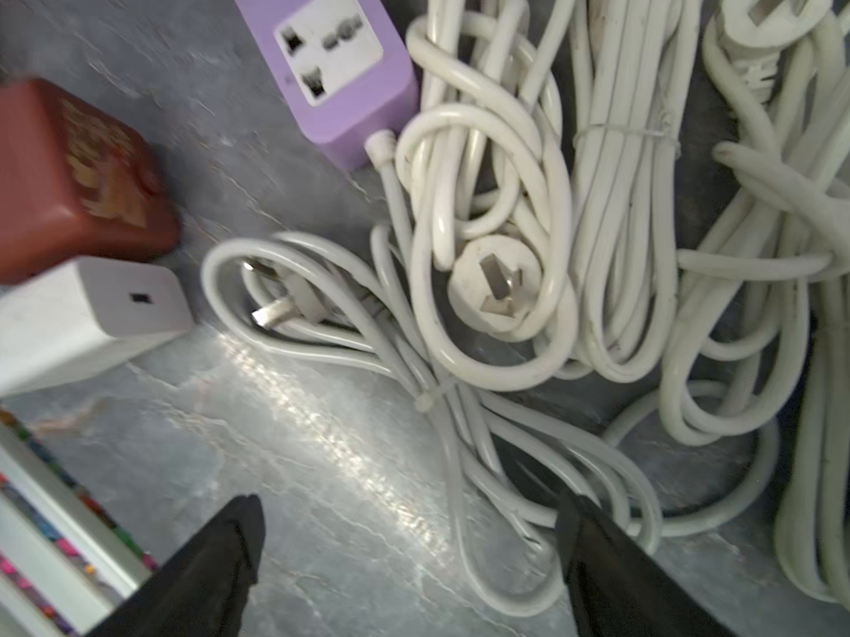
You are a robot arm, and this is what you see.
Question: Slicing the image top to bottom at a point between the plug located at (333, 51) and the red-brown cube socket located at (39, 186), would the red-brown cube socket located at (39, 186) be in the left or right half?
Answer: Left

Question: If a tool sweeps the plug located at (333, 51) leftward in the camera image, does the plug located at (333, 51) get closer to the red-brown cube socket located at (39, 186)?
Answer: Yes

